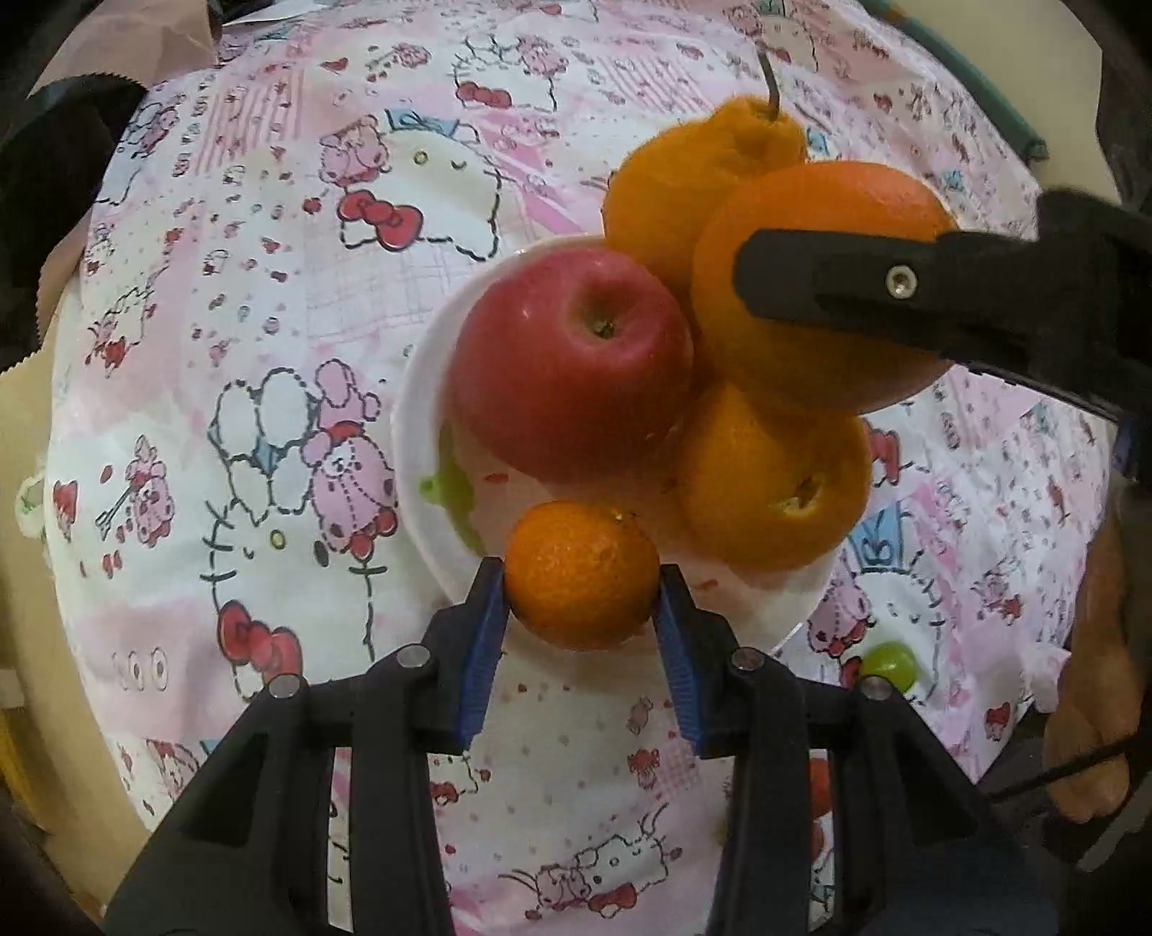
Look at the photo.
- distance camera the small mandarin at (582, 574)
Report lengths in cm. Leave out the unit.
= 10.8
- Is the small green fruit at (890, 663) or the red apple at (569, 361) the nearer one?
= red apple
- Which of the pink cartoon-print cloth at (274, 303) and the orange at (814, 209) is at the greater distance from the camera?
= pink cartoon-print cloth
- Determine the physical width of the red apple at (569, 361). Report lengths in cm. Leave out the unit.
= 7.6
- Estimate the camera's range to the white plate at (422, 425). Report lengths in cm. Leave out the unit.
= 15.2
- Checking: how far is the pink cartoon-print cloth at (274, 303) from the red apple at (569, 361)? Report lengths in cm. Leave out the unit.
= 15.2
